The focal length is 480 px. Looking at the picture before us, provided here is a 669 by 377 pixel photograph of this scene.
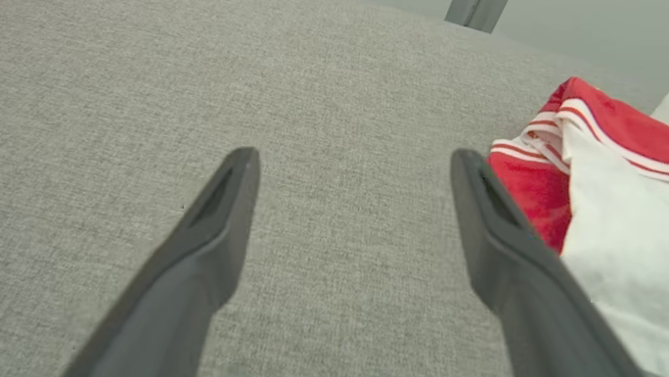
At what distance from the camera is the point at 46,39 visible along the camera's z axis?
240mm

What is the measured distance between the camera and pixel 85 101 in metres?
0.22

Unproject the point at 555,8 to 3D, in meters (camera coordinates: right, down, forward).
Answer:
(0.315, -0.256, 0.647)

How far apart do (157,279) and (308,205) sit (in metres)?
0.13

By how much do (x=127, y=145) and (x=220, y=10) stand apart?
5.38 inches

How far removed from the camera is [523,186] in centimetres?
22.6

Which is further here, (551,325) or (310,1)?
(310,1)

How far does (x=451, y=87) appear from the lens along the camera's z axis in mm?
292

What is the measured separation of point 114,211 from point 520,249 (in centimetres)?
15.3

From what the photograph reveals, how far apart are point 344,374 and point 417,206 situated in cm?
8.2

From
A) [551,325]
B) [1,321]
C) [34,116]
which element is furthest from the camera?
[34,116]

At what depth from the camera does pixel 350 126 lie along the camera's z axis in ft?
0.79

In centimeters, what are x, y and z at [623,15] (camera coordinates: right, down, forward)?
(41.3, -24.6, 64.4)

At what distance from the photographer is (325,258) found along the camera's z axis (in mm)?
188

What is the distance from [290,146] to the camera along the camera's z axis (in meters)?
0.22

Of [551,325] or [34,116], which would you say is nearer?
[551,325]

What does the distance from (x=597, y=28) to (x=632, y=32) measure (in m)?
0.05

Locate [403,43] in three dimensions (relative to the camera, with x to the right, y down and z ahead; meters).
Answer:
(0.049, -0.102, 0.324)

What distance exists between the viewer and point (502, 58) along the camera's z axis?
0.35 metres

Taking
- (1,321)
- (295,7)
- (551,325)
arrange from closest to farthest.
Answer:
1. (551,325)
2. (1,321)
3. (295,7)

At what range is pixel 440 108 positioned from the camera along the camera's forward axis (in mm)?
271

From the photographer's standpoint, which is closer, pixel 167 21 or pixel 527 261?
pixel 527 261
